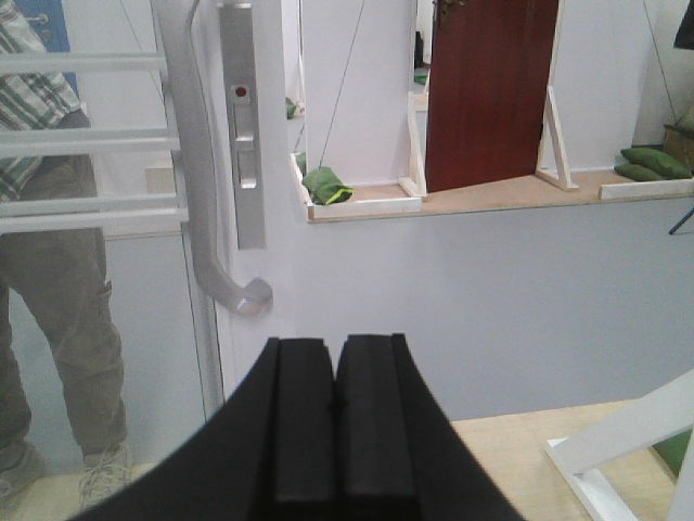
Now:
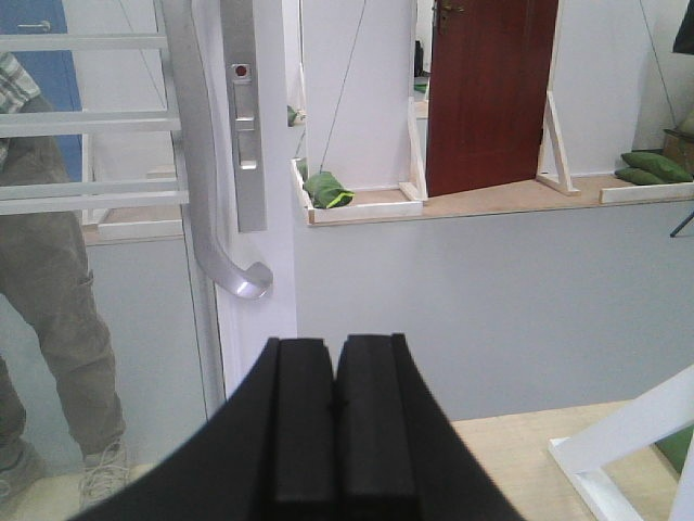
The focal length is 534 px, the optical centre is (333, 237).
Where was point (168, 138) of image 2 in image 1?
[168, 155]
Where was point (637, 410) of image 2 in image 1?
[633, 413]
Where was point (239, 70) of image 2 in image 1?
[238, 91]
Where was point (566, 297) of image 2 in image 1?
[565, 295]
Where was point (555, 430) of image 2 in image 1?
[553, 430]
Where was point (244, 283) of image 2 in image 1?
[243, 300]
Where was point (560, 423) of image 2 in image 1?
[557, 423]
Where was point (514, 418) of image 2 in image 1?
[512, 418]
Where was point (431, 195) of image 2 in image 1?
[430, 191]
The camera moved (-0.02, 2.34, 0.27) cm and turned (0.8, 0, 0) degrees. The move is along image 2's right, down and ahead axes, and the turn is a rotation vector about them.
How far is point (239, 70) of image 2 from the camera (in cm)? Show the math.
Same point in image 1: (238, 91)
Lens distortion: small
Without the rotation = (238, 91) rotated by (-0.8, 0, 0) degrees = (238, 99)
Shift in y = 99 − 70 = 29 px
Pixels from centre = 99 − 237 = -138 px
Depth = (focal length × move down − pixels from centre × move ahead) ÷ shift = (534 × 2.34 − (-138) × 0.27) ÷ 29 = (1249.56 − (-37.26)) ÷ 29 = 1286.82 ÷ 29 = 44.4 cm
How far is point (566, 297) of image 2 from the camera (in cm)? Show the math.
Same point in image 1: (565, 295)
Lens distortion: small
Without the rotation = (565, 295) rotated by (-0.8, 0, 0) degrees = (565, 303)
Shift in y = 303 − 297 = 6 px, too small to triangulate
Depth ≈ 208.1 cm
